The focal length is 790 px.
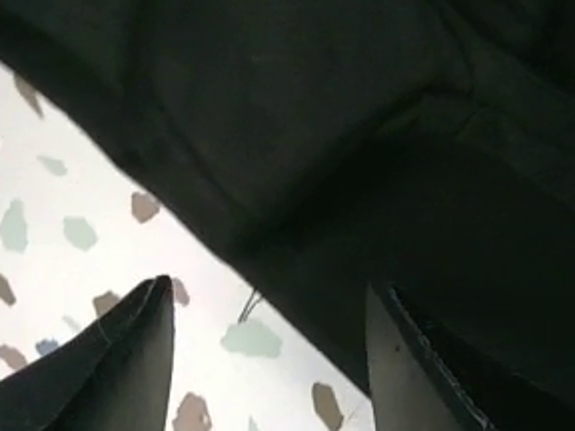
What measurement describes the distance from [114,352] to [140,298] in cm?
2.9

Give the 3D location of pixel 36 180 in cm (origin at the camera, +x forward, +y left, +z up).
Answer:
(23.1, 7.4, 1.0)

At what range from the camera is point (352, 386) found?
187 millimetres

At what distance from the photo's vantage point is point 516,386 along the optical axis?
0.321 feet

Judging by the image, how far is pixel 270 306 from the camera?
0.635 feet

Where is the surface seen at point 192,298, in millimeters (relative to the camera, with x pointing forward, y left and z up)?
(209, 25, -22)

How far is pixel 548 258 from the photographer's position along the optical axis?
14.5cm

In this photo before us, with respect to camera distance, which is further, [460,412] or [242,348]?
[242,348]

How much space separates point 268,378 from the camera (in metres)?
0.203

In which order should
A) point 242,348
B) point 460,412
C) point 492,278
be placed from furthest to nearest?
1. point 242,348
2. point 492,278
3. point 460,412

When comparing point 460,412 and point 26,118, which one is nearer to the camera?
point 460,412

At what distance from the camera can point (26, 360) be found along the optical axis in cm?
27.3

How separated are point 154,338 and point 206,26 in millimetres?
69

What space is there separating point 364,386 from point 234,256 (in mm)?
42

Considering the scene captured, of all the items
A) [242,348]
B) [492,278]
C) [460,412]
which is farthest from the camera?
[242,348]

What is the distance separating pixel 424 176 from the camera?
154mm

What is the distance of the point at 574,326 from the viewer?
14.7cm

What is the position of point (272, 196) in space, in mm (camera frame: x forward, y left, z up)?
(161, 3, 4)

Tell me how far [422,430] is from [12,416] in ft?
0.162

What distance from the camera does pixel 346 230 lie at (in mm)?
170

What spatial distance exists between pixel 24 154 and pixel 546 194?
15.3 cm

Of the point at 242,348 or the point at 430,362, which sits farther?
the point at 242,348
